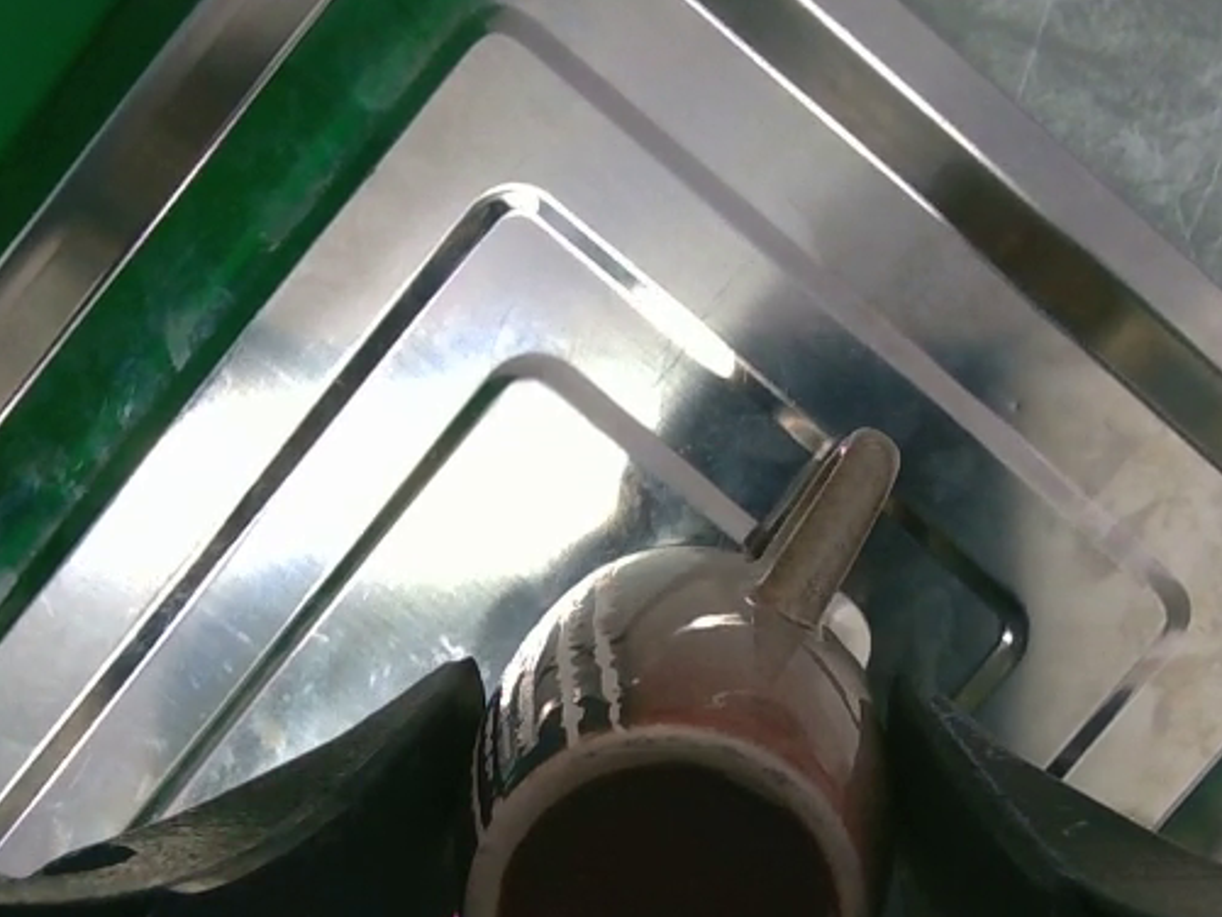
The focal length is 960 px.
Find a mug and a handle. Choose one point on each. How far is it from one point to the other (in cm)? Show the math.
Mug: pixel (676, 876), depth ~ 10.2 cm
Handle: pixel (818, 542), depth ~ 13.2 cm
Gap in the image plane ~ 4.1 cm
Depth gap = 13.2 - 10.2 = 3.0 cm
Straight-line distance = sqrt(gap in the image plane**2 + depth gap**2) = sqrt(4.1**2 + 3.0**2) = 5.1 cm
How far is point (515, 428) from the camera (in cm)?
17.9
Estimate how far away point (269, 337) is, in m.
0.177
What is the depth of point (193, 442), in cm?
17.8
